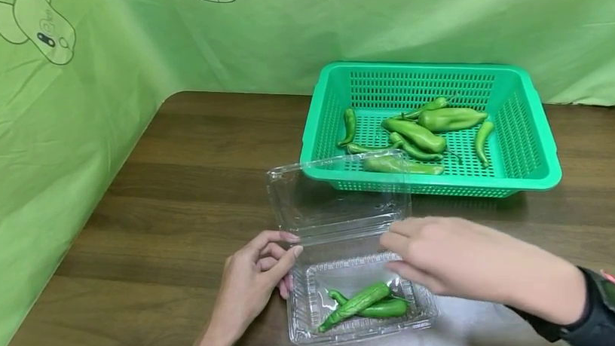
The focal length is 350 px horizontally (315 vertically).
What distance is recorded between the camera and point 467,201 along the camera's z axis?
518 millimetres

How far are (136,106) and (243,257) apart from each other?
16.10 inches

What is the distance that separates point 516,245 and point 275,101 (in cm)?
56.7

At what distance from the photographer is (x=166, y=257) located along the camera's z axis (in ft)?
1.81

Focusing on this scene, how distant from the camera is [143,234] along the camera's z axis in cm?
58.1

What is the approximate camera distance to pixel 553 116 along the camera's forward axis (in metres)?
0.59

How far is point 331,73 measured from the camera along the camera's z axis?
582 millimetres

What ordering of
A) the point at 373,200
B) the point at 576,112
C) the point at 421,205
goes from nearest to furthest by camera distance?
the point at 373,200
the point at 421,205
the point at 576,112

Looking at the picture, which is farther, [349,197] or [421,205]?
[421,205]

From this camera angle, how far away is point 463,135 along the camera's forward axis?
1.918 ft

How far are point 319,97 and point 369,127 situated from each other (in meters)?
0.13

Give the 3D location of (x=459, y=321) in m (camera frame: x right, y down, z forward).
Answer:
(0.190, 0.208, 0.431)

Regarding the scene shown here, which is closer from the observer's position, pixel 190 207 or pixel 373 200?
pixel 373 200

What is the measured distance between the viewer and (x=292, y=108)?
710 mm

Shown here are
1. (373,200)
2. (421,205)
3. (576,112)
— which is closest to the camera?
(373,200)

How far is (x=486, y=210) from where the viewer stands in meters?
0.51

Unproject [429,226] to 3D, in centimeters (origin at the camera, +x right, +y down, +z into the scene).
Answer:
(10.7, 5.3, 30.1)

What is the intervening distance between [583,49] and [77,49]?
0.75m

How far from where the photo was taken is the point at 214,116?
0.71 meters

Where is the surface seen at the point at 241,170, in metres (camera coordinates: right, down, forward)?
(-0.110, -0.005, 0.623)

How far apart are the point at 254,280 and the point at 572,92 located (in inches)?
24.68

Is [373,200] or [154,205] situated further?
[154,205]

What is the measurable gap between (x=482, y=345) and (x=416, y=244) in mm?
237
